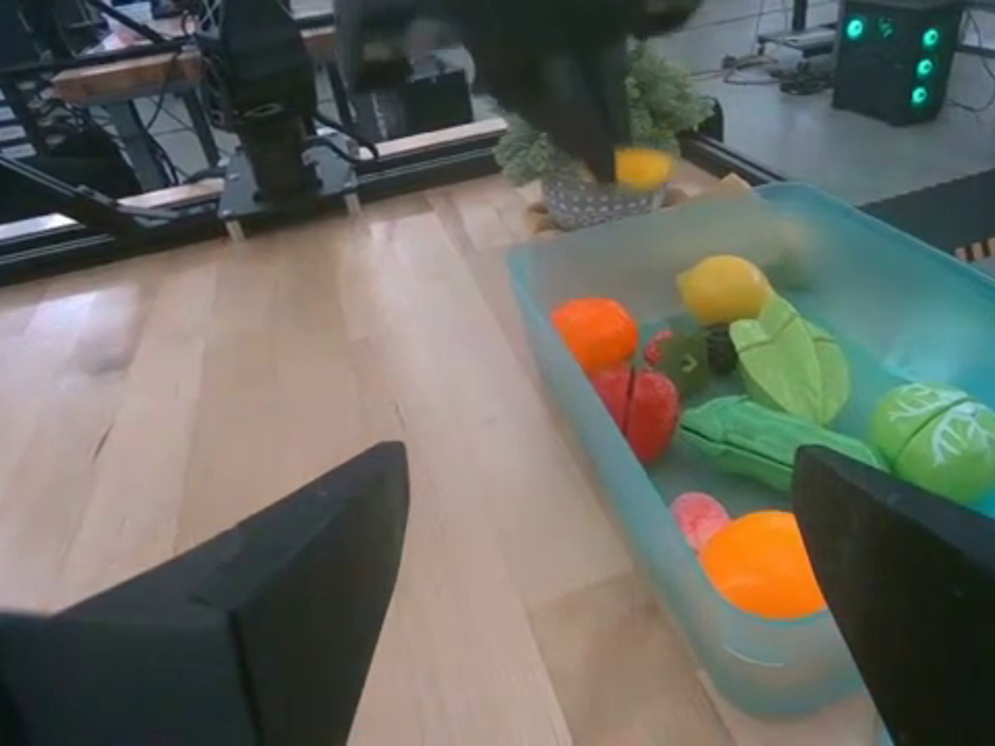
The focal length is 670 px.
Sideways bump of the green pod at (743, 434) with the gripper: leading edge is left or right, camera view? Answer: Right
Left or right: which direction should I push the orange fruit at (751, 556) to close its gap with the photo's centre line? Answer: Left
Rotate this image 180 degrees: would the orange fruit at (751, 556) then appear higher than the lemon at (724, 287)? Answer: Yes
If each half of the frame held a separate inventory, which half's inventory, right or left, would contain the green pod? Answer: Right
